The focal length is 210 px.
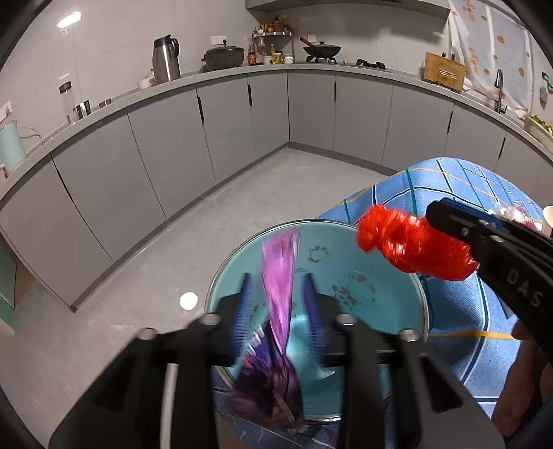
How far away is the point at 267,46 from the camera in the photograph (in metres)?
1.588

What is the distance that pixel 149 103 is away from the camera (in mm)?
726

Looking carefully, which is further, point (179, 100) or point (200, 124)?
point (200, 124)

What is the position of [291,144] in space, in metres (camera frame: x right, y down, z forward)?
(0.131, -0.742, 1.828)

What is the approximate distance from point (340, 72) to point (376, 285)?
4.922 feet

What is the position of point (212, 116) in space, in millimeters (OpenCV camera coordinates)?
(-370, -634, 1064)

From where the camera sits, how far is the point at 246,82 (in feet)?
3.724

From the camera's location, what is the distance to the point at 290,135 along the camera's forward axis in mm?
1772

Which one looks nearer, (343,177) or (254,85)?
(254,85)

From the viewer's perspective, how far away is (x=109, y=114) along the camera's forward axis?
585 mm

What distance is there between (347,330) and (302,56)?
7.840 feet

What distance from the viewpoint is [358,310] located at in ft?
0.993

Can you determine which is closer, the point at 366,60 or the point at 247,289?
the point at 247,289

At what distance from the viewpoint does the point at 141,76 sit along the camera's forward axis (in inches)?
38.56

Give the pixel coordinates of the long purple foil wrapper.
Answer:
(278, 276)

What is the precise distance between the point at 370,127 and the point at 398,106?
280mm

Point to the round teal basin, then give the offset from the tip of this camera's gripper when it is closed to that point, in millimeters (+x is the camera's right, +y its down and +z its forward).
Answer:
[345, 262], offset (96, 14, 153)

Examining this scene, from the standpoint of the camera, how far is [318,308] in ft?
0.293

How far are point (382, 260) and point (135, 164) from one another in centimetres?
103.9
